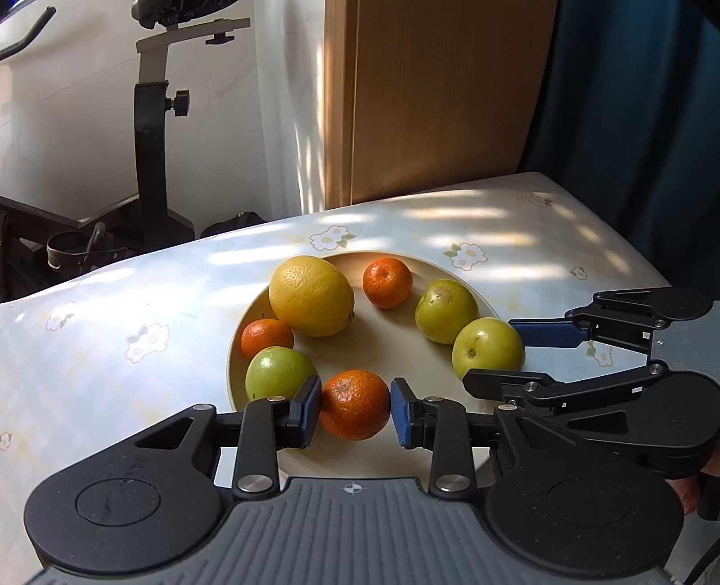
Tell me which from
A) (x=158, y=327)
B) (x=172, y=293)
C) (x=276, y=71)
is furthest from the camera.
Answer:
(x=276, y=71)

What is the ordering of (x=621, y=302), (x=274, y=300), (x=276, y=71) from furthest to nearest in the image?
(x=276, y=71), (x=274, y=300), (x=621, y=302)

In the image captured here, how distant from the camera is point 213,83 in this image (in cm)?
66.9

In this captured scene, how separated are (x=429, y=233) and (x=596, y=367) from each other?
21.6 cm

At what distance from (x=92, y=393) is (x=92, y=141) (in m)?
0.799

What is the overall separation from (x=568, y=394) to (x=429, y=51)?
359 millimetres

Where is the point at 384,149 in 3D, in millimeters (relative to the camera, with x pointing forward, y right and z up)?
(372, 36, 186)

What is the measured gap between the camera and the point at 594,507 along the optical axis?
0.139 feet

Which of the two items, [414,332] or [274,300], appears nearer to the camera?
[274,300]

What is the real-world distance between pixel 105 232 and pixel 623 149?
0.819 m

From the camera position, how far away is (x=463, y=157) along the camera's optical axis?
428 millimetres

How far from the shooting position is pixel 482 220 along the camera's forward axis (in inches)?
14.41

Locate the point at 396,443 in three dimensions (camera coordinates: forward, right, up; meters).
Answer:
(0.199, 0.027, -0.088)

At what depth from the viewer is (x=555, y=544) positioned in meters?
0.037

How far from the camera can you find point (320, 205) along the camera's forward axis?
0.530 metres

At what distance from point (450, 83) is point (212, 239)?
0.334 metres

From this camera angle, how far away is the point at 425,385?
22.7cm

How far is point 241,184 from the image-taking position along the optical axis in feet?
3.053

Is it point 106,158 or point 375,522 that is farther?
point 106,158

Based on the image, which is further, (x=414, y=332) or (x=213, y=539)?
(x=414, y=332)

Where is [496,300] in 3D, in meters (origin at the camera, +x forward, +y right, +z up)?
(0.286, 0.128, 0.004)

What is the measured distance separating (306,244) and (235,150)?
70.1 cm

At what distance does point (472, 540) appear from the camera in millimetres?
43
